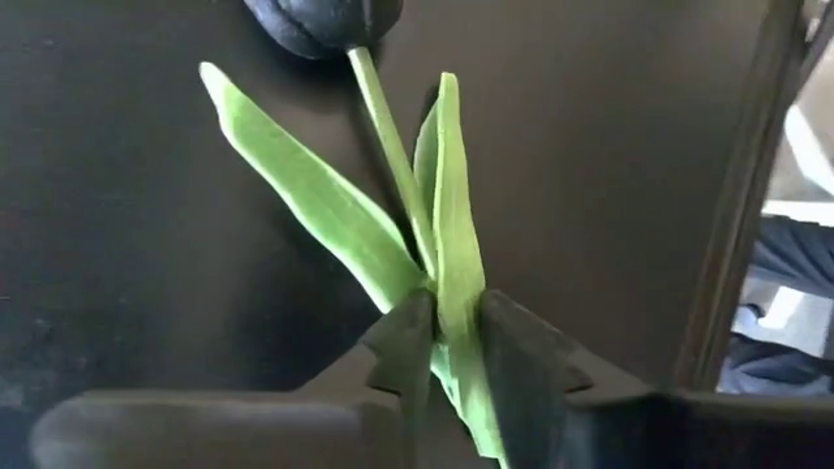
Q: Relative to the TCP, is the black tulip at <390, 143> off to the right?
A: no
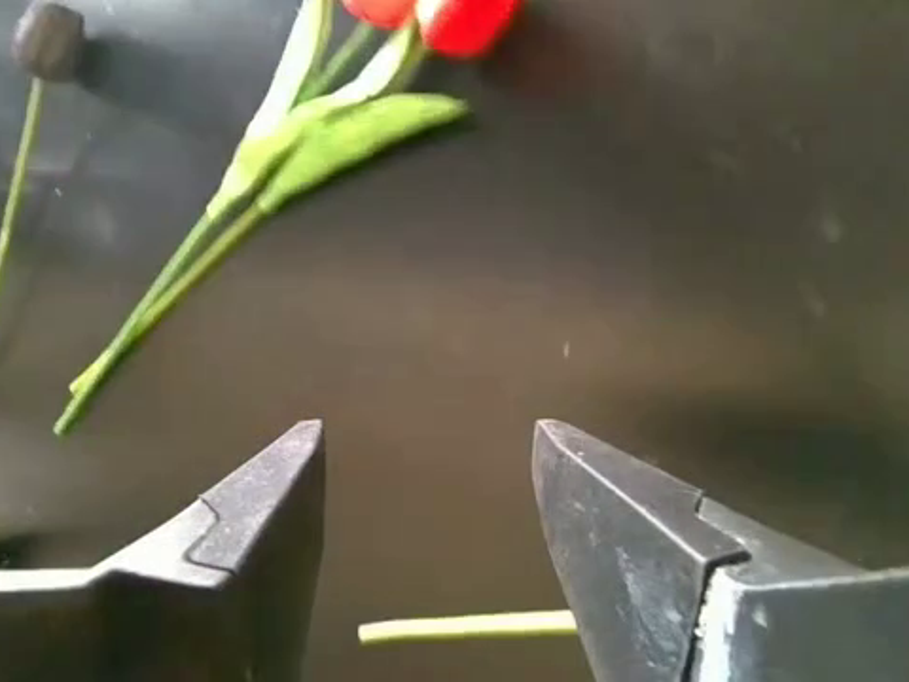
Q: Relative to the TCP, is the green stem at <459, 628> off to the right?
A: yes
